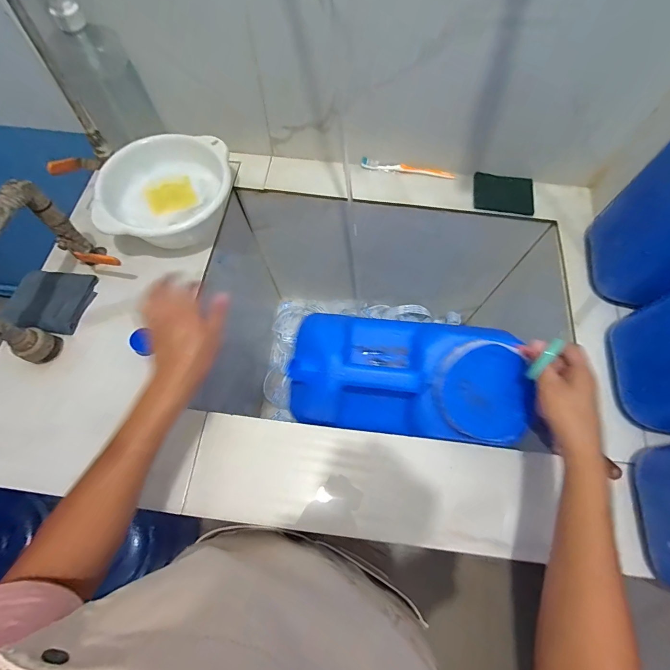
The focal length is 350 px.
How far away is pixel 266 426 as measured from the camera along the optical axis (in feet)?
1.601

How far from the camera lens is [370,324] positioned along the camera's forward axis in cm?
53.1

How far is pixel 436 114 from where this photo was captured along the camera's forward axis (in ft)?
1.941

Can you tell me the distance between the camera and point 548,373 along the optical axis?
385 mm

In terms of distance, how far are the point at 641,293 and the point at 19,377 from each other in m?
0.890

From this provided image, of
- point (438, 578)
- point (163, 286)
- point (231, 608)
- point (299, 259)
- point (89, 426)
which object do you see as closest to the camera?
point (231, 608)

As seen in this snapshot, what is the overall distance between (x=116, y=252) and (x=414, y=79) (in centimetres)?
57.0

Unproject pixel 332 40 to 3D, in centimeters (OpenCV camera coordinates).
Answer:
(-0.4, -42.6, 51.6)

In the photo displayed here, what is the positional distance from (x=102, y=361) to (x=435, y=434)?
0.527 meters

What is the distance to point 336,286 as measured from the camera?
3.105ft

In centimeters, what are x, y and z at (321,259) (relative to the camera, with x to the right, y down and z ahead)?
(-3.3, -18.8, 88.5)

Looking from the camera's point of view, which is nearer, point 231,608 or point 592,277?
point 231,608

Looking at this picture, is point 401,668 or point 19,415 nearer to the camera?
point 401,668

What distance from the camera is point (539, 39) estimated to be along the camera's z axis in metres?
0.474

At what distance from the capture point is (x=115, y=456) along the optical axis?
0.358 m

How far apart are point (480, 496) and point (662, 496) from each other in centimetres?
19.6

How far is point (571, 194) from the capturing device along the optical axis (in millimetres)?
643

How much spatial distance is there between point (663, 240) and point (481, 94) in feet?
1.076

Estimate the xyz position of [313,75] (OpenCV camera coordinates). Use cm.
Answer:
(-3.4, -39.9, 54.8)

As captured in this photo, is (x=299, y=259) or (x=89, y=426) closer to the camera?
(x=89, y=426)

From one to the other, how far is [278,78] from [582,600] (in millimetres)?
735

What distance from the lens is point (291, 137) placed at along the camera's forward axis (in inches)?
25.53

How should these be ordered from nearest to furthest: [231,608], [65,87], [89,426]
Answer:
[231,608], [65,87], [89,426]
